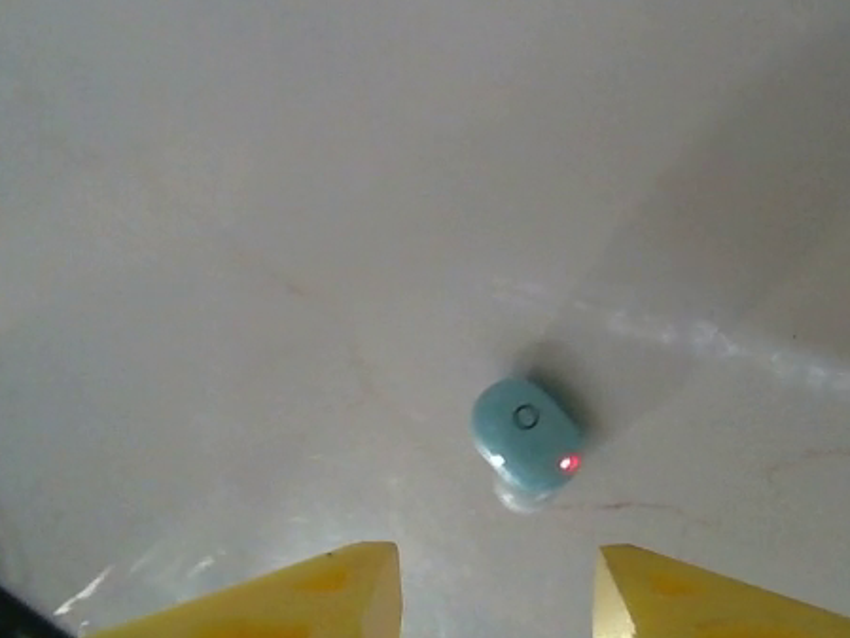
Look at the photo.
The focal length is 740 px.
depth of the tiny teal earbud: 5 inches.
